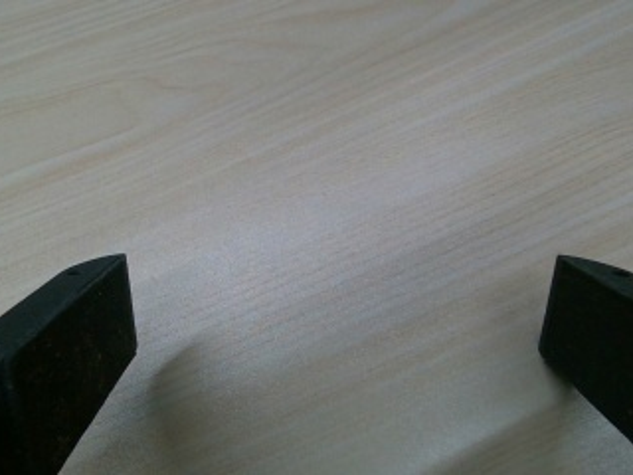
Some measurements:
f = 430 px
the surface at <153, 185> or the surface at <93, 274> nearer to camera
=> the surface at <93, 274>
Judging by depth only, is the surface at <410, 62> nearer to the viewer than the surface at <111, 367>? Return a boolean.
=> false
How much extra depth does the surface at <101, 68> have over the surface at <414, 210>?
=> roughly 1.9 inches
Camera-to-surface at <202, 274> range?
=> roughly 5.6 inches
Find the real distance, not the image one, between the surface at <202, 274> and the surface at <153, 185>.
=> roughly 1.8 inches
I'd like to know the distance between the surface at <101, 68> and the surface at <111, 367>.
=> roughly 6.6 inches
